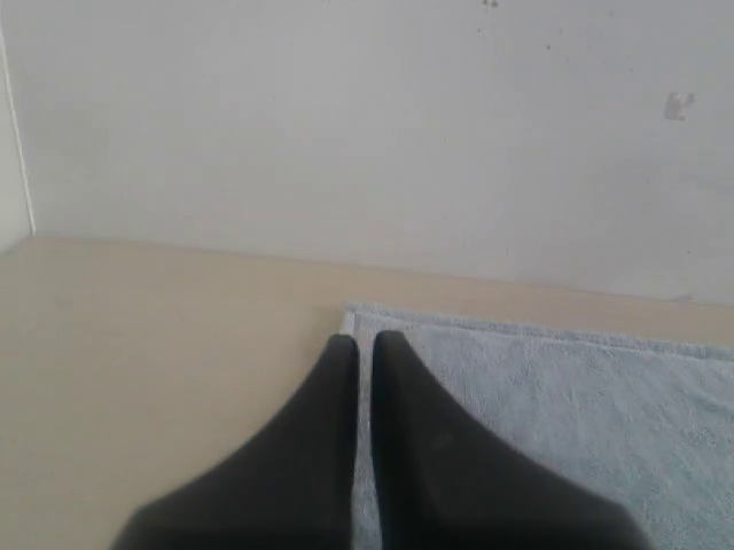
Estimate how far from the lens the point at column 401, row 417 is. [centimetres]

8

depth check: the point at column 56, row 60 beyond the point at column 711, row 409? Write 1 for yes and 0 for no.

1

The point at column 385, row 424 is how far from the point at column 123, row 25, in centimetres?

65

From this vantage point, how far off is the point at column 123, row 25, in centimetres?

62

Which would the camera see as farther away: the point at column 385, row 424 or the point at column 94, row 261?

point at column 94, row 261

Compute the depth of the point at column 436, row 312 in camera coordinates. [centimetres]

63

